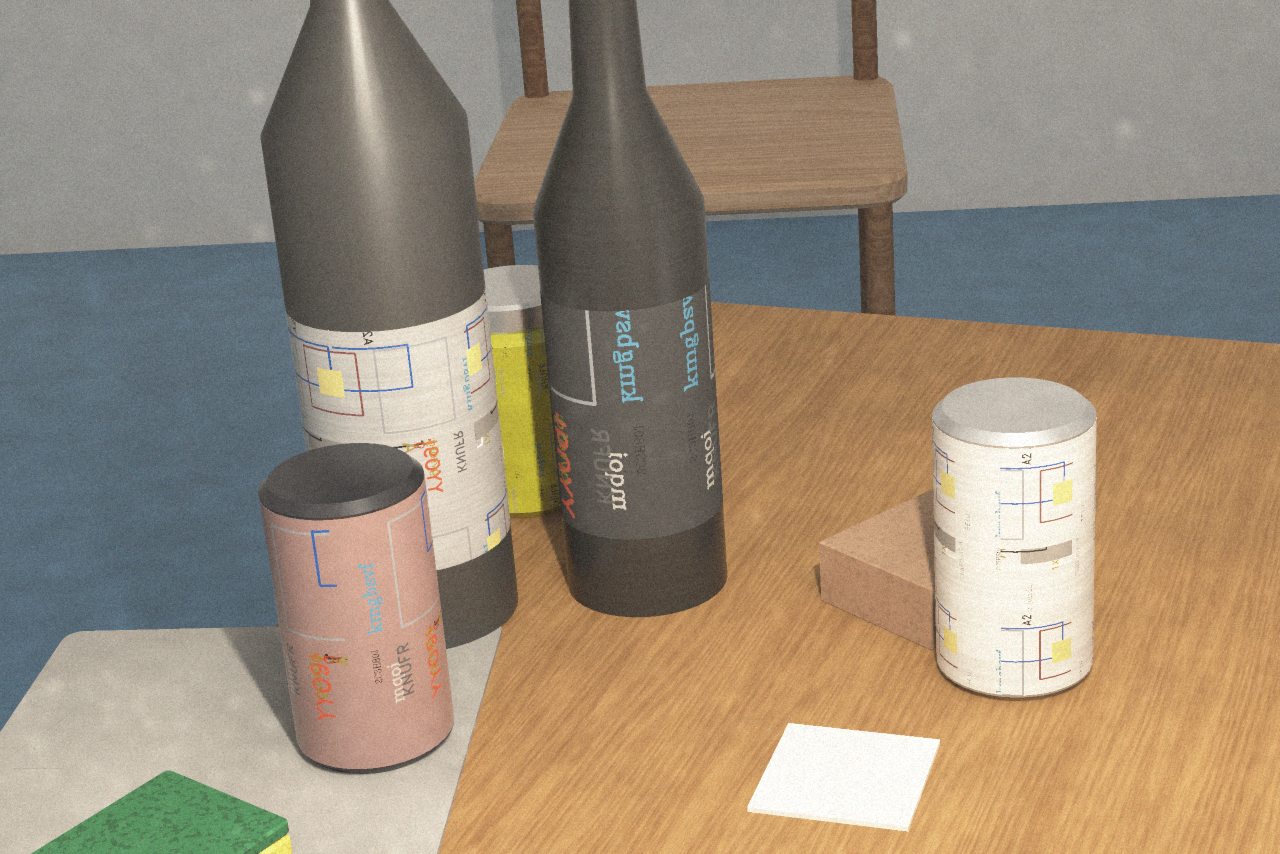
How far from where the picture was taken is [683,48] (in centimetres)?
336.8

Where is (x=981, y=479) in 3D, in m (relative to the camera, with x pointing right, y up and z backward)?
(0.136, -0.021, -0.847)

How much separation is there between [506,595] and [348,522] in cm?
17.1

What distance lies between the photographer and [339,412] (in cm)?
91.5

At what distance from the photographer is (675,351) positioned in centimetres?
93.2

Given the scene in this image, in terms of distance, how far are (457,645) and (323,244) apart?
0.20 m

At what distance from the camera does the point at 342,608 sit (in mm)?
832

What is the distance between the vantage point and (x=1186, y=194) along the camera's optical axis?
11.179ft

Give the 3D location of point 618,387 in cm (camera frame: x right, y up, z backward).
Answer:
(-0.9, 1.7, -93.2)

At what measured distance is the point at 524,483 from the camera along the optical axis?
3.506ft

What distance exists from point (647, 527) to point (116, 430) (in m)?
2.00

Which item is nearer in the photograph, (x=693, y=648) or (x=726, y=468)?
(x=693, y=648)

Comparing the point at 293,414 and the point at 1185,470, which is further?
the point at 293,414

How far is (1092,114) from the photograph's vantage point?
3.37 metres

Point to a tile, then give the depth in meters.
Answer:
(846, 776), 0.840 meters

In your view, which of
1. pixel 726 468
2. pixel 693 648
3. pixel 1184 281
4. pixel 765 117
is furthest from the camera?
pixel 1184 281

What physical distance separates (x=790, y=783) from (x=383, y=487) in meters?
0.20

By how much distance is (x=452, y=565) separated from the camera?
0.94 meters
